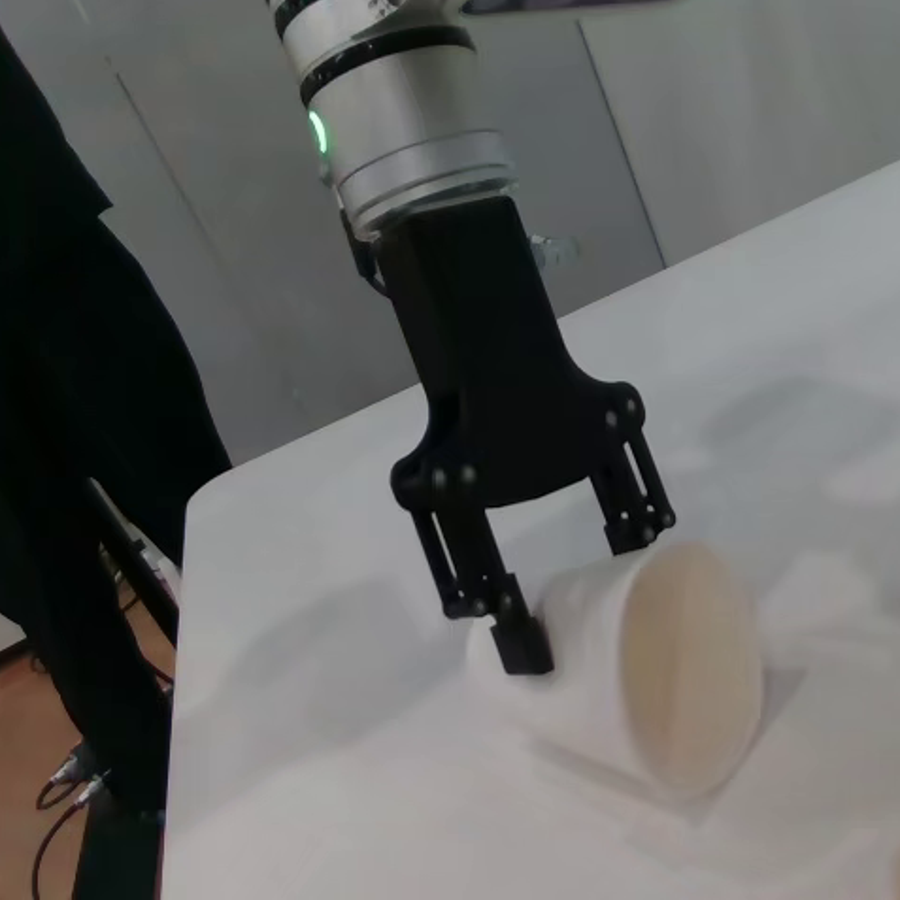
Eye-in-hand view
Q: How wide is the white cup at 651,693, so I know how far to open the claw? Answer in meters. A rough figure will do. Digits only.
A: 0.08
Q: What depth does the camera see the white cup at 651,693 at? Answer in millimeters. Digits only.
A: 353
